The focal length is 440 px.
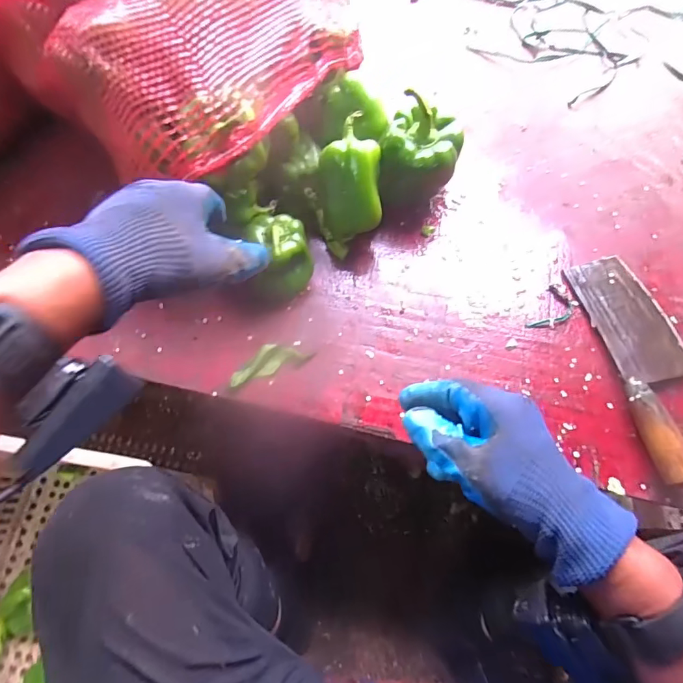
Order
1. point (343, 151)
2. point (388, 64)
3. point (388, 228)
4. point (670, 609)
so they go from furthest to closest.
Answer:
point (388, 64) → point (388, 228) → point (343, 151) → point (670, 609)

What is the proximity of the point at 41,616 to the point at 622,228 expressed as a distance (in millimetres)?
661

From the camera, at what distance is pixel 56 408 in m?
0.230

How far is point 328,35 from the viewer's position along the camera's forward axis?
0.444m

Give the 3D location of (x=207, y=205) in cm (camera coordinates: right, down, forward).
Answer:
(-9.7, -9.8, 31.8)

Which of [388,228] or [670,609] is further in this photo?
[388,228]

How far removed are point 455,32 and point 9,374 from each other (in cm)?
73.4

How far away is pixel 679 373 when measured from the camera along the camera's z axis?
0.451 meters

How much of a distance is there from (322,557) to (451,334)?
0.464 meters

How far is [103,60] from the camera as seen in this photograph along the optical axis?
0.343 metres

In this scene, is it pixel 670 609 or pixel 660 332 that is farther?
pixel 660 332

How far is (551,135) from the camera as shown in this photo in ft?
1.895

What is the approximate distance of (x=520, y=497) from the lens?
277 mm

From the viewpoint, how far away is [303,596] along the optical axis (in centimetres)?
70.4

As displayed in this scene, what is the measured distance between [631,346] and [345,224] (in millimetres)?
332

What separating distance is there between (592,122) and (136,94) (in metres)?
0.560

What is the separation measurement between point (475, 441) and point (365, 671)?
1.853 ft

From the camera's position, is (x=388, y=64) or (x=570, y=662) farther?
(x=388, y=64)

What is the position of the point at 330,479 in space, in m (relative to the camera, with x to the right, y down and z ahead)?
(-0.020, 0.240, 0.763)

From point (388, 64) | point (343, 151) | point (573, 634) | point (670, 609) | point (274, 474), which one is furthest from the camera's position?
point (274, 474)

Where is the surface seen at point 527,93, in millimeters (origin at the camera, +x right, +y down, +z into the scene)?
(256, -341, 604)

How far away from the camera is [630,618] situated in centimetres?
25.9

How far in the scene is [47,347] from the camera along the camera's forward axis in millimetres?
219
